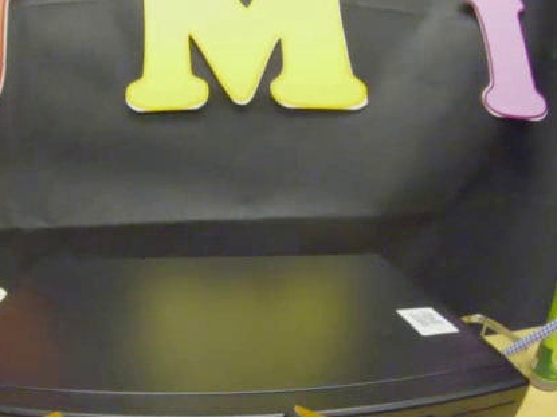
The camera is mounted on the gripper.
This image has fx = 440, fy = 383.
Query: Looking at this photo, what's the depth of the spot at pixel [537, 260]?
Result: 738 mm
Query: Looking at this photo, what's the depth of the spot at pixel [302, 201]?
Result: 612 mm
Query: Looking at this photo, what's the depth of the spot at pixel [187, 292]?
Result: 304 mm
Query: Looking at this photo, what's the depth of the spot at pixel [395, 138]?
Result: 641 mm
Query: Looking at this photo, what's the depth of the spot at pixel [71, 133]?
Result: 550 mm
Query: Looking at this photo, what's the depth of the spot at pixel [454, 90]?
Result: 658 mm
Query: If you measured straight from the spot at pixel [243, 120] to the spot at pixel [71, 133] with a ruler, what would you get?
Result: 238 mm
